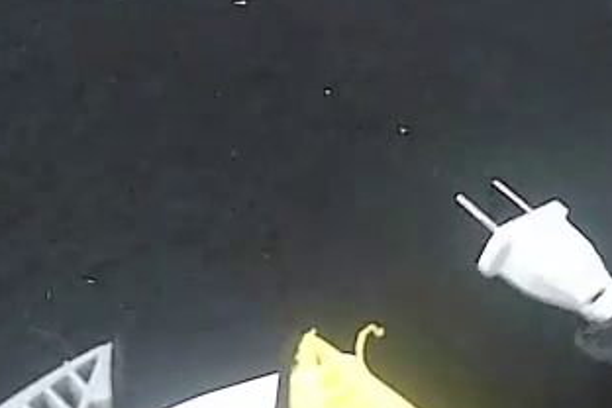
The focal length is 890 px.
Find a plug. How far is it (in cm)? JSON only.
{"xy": [536, 250], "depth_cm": 18.4}
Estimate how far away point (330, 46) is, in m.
0.251
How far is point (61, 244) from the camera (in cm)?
21.2
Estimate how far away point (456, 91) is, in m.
0.243
